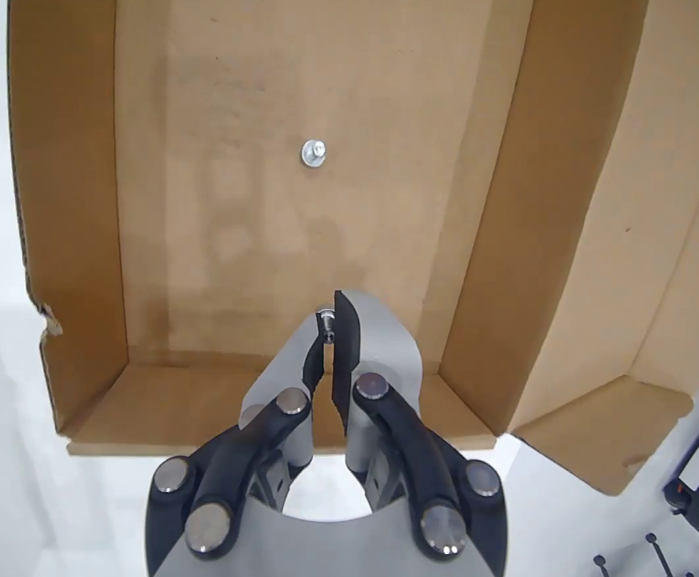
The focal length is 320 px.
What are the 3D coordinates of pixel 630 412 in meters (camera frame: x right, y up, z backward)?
(0.201, -0.089, -0.219)

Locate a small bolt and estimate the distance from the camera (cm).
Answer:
(325, 315), 12.6 cm

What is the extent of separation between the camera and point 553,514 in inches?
58.46

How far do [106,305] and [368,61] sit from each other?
18.1 cm

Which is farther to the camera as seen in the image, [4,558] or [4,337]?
[4,558]

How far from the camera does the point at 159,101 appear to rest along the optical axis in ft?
0.47

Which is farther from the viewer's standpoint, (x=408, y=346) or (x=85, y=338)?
(x=85, y=338)

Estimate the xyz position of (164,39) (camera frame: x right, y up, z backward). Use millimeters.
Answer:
(-84, 113, -137)

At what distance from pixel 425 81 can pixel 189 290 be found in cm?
17.4

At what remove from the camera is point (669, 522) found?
1.87m

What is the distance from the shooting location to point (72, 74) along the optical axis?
11.0 cm

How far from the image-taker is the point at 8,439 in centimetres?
17.3

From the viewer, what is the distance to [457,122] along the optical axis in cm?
18.3

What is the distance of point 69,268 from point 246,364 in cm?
10.4

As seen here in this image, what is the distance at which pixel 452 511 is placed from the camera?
5.6cm

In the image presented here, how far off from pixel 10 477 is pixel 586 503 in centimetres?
221.7

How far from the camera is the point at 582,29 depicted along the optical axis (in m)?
0.14

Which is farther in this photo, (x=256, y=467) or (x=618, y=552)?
(x=618, y=552)
